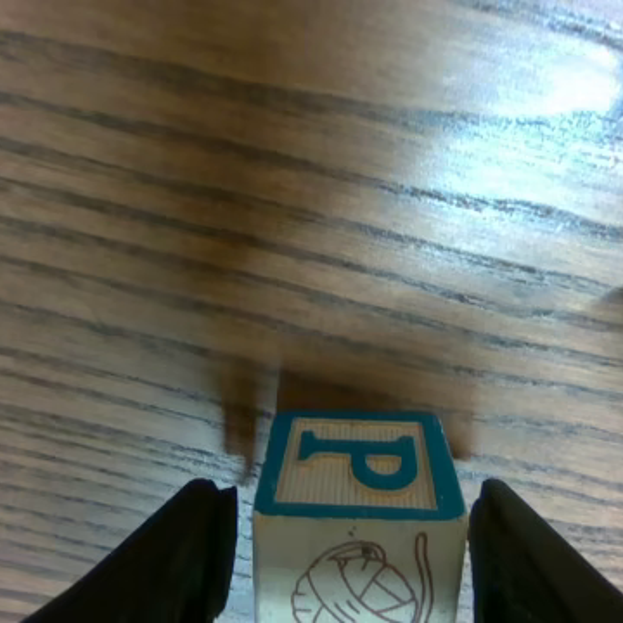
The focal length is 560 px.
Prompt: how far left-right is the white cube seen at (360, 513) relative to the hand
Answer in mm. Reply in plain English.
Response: Lining my fingers up with the white cube seen at (360, 513) takes a sideways move of 5 millimeters right.

